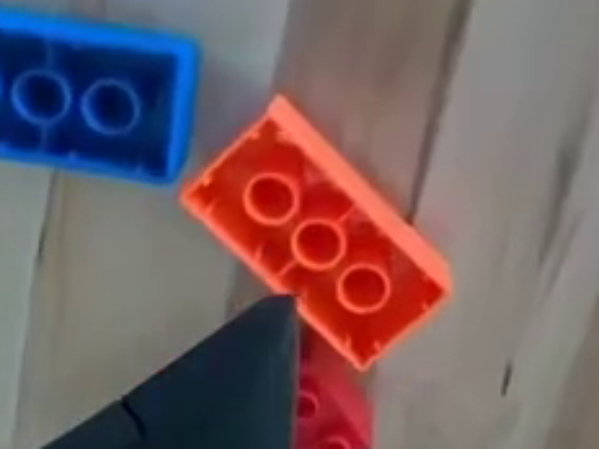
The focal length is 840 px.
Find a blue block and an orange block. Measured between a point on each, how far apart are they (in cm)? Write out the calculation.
Blue block: pixel (27, 89), depth ≈ 19.5 cm
Orange block: pixel (280, 197), depth ≈ 20.5 cm
Offset across the image ≈ 6.3 cm
Depth offset = 20.5 − 19.5 = 1.0 cm
Distance = √(offset across the image² + depth offset²) = √(6.3² + 1.0²) = 6.4 cm
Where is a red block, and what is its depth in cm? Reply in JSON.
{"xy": [331, 403], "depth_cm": 22.0}
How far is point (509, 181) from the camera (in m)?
0.226
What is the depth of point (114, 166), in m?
0.197
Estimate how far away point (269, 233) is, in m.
0.208
